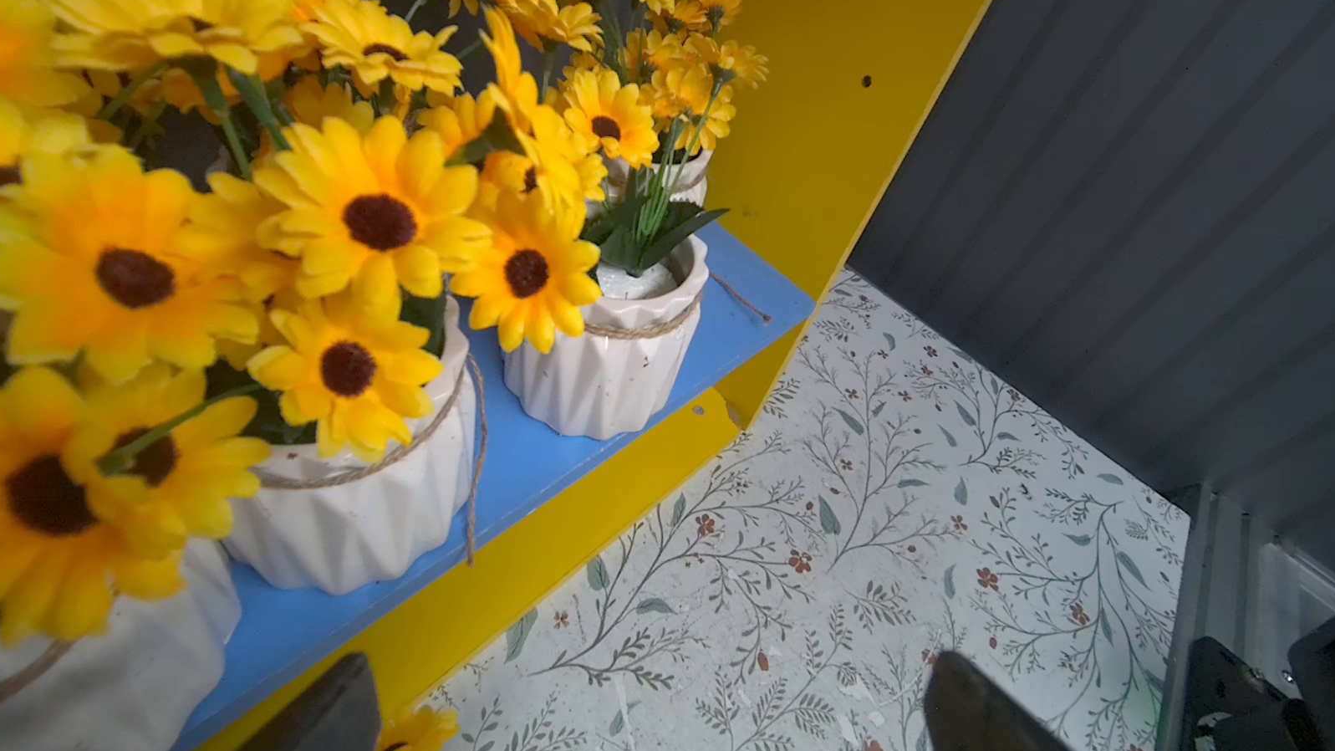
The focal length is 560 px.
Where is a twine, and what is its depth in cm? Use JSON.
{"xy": [5, 690], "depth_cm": 11.4}
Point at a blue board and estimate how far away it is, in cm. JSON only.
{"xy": [294, 627], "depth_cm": 19.0}
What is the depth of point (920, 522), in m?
0.469
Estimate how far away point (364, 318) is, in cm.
11.3
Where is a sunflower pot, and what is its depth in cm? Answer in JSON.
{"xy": [595, 387], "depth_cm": 24.3}
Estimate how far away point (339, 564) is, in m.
0.182
